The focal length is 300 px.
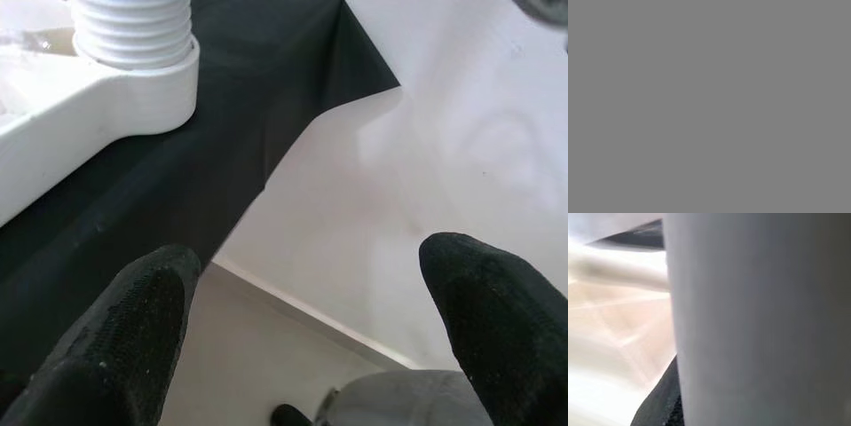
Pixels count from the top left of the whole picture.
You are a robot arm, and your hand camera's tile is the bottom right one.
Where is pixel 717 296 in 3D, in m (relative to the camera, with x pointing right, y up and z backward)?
(0.001, 0.004, -0.048)

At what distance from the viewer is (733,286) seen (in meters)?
0.046

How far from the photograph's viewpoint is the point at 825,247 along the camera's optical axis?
3.9cm

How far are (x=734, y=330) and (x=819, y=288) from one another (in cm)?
1.5

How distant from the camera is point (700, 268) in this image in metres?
0.048

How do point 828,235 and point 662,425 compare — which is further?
point 662,425

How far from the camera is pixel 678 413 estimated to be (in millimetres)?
64

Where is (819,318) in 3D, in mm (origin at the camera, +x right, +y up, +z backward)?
(17, 0, -43)

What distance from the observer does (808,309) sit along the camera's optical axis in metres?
0.043

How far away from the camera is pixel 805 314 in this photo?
0.043 meters

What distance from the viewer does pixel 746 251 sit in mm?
42

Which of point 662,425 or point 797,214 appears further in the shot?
point 662,425

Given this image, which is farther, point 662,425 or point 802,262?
point 662,425

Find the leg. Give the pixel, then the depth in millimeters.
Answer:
[817,311], 43 millimeters

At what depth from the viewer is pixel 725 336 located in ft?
0.165
